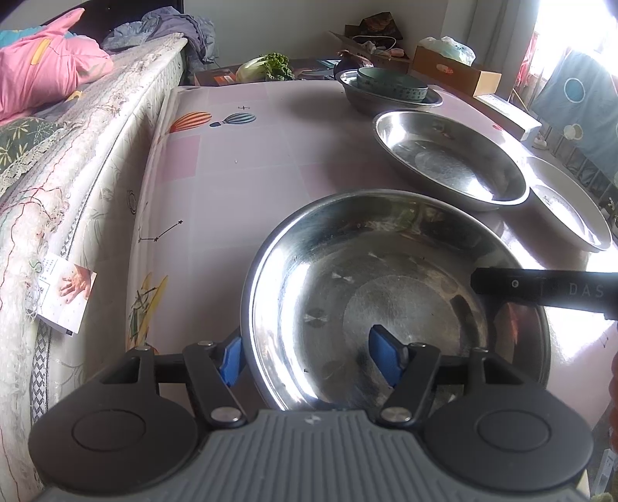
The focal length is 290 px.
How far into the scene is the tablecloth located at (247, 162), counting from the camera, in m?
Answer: I'd estimate 0.284m.
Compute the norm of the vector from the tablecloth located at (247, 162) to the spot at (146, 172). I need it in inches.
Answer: Best guess: 5.4in.
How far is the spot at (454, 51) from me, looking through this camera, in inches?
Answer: I'd say 31.1in.
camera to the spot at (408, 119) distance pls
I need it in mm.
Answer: Approximately 329mm.
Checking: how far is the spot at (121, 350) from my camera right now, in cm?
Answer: Looks like 27.4cm.
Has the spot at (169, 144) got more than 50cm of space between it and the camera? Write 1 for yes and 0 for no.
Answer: 0
